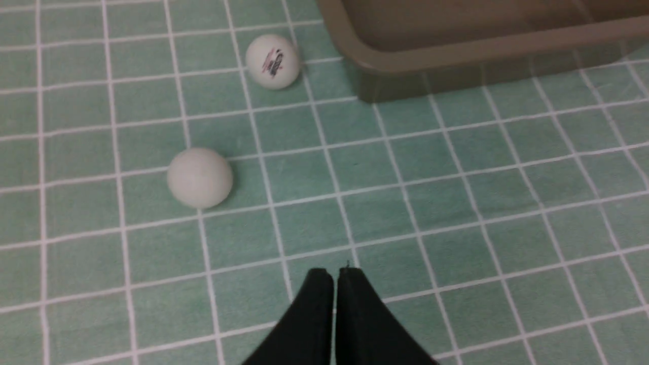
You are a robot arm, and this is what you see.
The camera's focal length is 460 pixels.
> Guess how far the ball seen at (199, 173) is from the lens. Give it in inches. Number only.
11.4
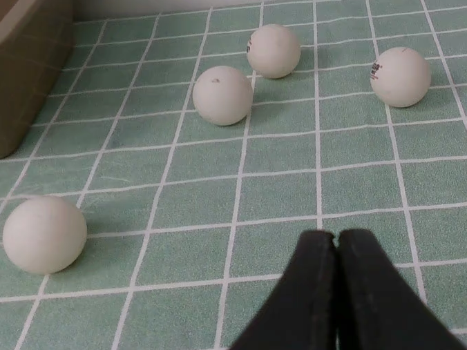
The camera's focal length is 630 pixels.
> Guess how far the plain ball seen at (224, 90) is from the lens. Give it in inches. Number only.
16.1
